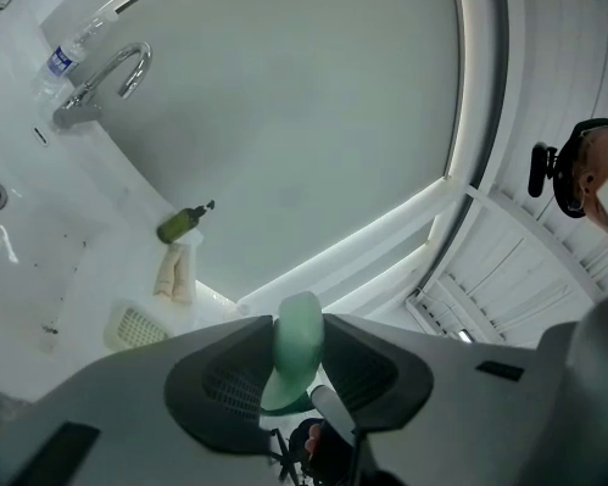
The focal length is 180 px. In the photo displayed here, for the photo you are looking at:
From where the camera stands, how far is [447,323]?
2.980 meters

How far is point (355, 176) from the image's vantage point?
3.117 ft

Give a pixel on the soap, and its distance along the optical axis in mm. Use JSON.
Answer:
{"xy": [299, 347], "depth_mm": 87}

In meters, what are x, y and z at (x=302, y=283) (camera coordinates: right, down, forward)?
(-0.008, 0.277, 1.254)

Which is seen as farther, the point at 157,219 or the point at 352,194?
the point at 352,194

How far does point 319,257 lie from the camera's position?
51.53 inches

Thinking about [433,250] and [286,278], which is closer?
[286,278]

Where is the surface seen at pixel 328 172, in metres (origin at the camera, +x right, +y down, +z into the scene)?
(0.122, -0.349, 0.865)

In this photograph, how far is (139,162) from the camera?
48.6cm

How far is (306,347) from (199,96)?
0.718 meters

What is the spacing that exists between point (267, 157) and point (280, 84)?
286mm

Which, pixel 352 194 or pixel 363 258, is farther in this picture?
pixel 363 258

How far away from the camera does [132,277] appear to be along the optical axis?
286mm

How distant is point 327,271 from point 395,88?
114.2cm

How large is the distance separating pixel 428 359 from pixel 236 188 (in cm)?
80.4

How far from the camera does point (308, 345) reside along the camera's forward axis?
0.086 m

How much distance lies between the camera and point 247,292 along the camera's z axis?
129.2cm

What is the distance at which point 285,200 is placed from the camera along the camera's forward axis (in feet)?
2.889
